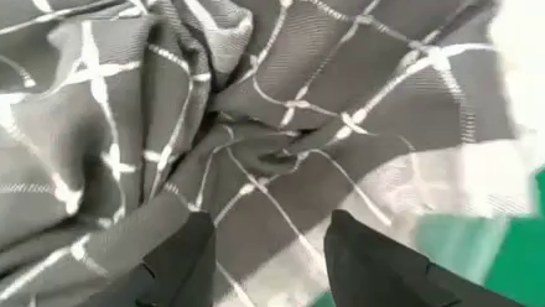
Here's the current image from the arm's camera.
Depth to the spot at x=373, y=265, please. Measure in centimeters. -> approximately 7.7 cm
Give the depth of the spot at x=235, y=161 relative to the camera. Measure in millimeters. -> approximately 149 mm
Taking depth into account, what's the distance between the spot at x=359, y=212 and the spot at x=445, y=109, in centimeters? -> approximately 4.7 cm
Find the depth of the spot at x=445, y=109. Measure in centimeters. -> approximately 13.1 cm
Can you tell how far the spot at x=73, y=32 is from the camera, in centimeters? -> approximately 12.2 cm
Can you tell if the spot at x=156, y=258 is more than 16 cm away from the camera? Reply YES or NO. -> NO
